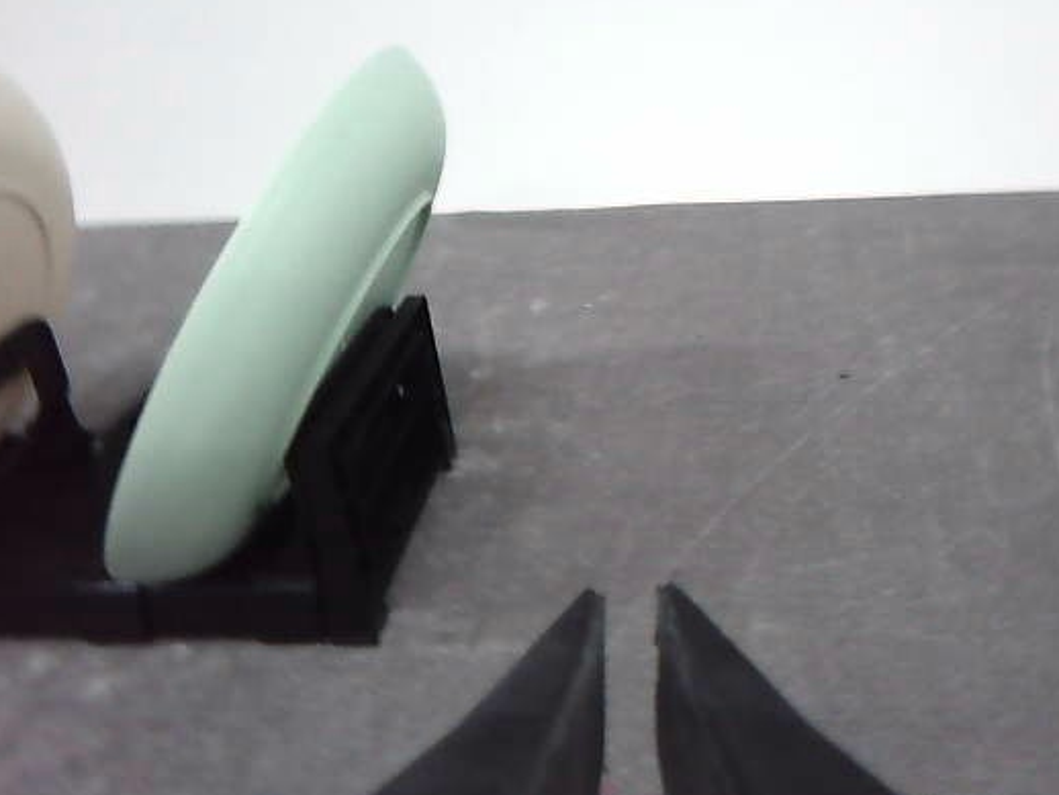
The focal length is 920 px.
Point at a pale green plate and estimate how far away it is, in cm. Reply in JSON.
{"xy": [321, 248], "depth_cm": 24.3}
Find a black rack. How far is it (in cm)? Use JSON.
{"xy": [309, 579], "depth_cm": 30.8}
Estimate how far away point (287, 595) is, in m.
0.31
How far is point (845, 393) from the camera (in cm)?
44.0
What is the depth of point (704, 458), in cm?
40.0
